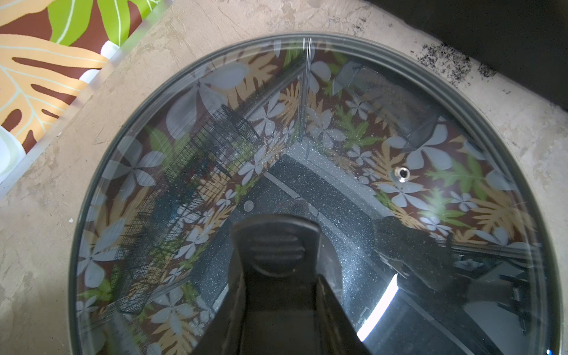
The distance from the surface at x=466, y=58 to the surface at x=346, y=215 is 0.217 metres.
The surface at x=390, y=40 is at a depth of 0.239 metres.
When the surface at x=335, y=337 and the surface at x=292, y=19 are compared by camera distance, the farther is the surface at x=292, y=19.
